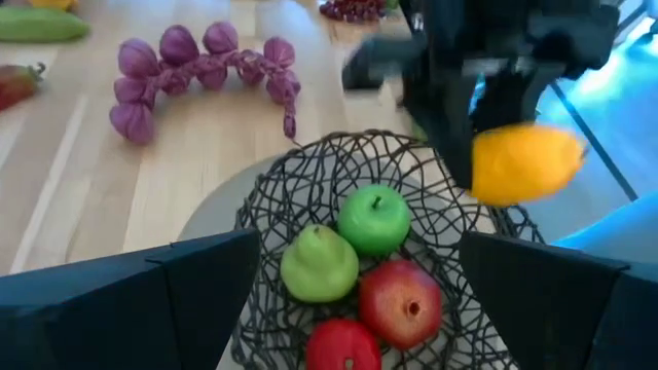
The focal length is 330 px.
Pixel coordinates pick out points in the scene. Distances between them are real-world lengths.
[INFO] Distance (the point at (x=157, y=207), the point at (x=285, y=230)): 151 millimetres
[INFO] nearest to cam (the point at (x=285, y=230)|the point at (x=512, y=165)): the point at (x=512, y=165)
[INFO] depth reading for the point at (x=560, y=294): 73 millimetres
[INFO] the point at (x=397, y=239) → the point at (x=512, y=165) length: 166 millimetres
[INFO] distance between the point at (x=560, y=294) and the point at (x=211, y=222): 370 millimetres
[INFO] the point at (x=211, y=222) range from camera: 389 millimetres
